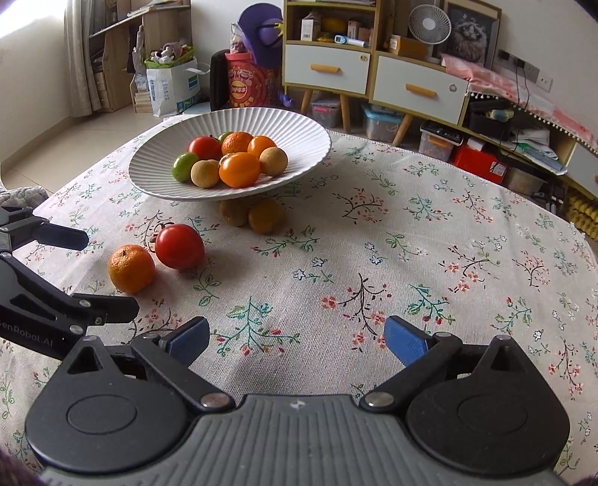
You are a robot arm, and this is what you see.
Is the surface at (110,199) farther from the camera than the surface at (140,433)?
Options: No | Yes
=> Yes
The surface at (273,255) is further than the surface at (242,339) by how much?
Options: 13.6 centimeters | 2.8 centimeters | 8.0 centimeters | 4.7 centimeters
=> 4.7 centimeters
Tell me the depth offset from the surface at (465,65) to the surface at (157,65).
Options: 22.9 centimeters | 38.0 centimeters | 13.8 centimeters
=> 38.0 centimeters
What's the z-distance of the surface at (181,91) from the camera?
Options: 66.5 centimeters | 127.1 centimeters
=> 127.1 centimeters
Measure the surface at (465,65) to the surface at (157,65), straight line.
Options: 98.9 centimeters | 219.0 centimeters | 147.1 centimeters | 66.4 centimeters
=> 147.1 centimeters
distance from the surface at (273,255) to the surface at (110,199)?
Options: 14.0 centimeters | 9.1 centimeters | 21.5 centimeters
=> 21.5 centimeters
